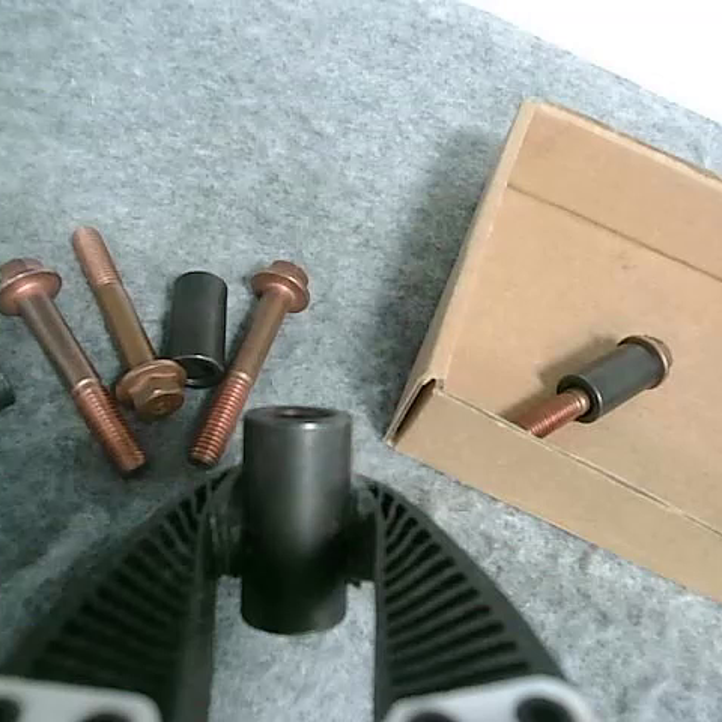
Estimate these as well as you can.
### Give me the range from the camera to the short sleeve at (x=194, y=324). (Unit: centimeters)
20.1 centimeters

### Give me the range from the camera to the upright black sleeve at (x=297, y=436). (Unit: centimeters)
11.3 centimeters

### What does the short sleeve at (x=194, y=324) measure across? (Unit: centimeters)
1.9 centimeters

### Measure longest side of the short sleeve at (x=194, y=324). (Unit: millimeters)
37 millimeters

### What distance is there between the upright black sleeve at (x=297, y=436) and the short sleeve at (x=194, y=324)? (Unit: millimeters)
98 millimeters

